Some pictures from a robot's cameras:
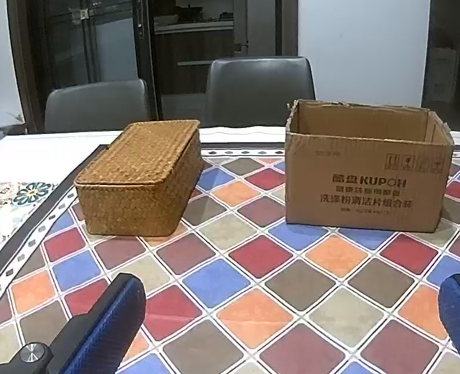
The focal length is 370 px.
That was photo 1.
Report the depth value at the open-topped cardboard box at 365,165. Approximately 46.2 centimetres.
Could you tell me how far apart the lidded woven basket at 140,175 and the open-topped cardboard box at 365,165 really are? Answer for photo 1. My estimate is 32.1 centimetres.
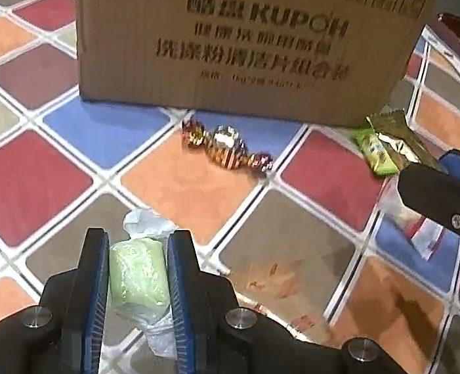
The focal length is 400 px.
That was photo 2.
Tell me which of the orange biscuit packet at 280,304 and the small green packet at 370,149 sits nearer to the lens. The orange biscuit packet is closest.
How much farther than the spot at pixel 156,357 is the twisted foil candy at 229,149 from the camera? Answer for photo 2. Around 7.3 centimetres deeper.
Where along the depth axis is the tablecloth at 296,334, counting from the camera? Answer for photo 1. It's about 37.3 centimetres away.
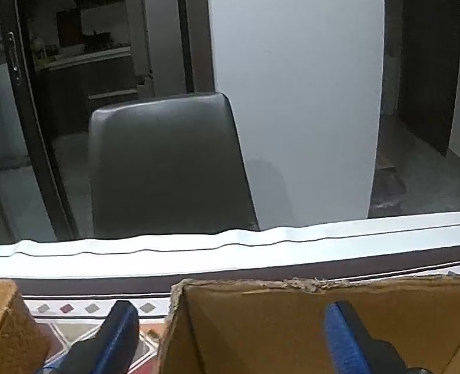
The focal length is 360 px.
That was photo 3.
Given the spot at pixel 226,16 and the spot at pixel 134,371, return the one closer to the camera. The spot at pixel 134,371, by the look of it.
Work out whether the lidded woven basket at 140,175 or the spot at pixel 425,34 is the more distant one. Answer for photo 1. That would be the spot at pixel 425,34.
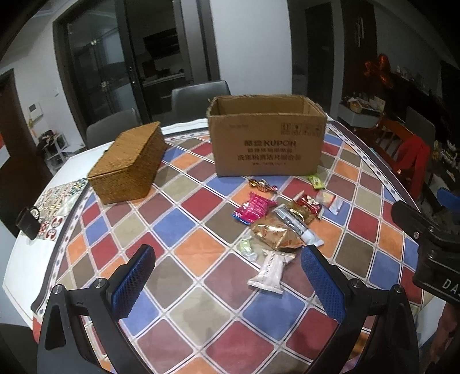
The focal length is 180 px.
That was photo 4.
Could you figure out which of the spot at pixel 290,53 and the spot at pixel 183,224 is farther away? That would be the spot at pixel 290,53.
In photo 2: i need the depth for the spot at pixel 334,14 22.9 centimetres, roughly.
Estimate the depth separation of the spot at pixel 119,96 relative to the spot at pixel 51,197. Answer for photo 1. By about 37.6 centimetres.
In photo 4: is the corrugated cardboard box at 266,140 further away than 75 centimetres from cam no
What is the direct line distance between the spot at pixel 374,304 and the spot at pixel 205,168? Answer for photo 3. Roughly 70.9 centimetres in a straight line.
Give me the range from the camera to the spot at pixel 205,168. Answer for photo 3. Close to 90.1 centimetres.
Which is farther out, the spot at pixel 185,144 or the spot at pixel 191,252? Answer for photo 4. Farther: the spot at pixel 185,144
